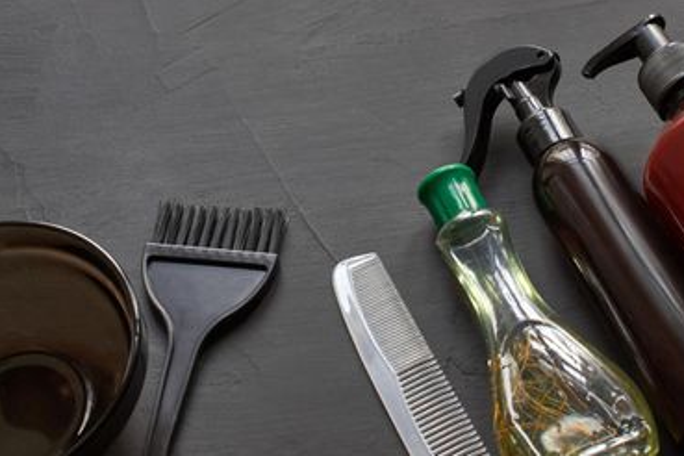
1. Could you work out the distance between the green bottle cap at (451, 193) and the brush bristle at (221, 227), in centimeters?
11.1 cm
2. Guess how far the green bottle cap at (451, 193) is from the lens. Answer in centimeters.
72.7 cm
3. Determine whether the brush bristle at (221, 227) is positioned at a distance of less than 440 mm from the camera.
no
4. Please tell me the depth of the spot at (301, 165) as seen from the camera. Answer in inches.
31.0 in
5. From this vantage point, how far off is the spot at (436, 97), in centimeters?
80.9 cm
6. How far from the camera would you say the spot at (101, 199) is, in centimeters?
77.7 cm
